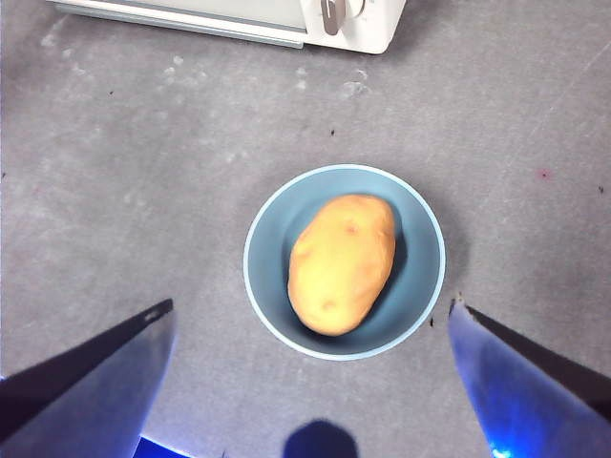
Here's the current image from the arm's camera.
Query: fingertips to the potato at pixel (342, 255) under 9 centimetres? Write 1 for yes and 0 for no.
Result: 0
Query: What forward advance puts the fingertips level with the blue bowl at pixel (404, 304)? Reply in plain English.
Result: The forward distance from the fingertips along the gripper's axis to the blue bowl at pixel (404, 304) is 13 centimetres.
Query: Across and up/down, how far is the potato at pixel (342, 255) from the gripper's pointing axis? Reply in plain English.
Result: To line the gripper up with the potato at pixel (342, 255) in its own frame, it should move 2 centimetres right and 4 centimetres down.
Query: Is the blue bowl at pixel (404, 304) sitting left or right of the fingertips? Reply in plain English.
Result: Relative to the end effector, the blue bowl at pixel (404, 304) falls on the right.
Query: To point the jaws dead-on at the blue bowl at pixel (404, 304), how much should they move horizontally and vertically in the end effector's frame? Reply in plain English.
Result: To center the blue bowl at pixel (404, 304) on the tool axis, the gripper moves 6 centimetres right and 8 centimetres down.
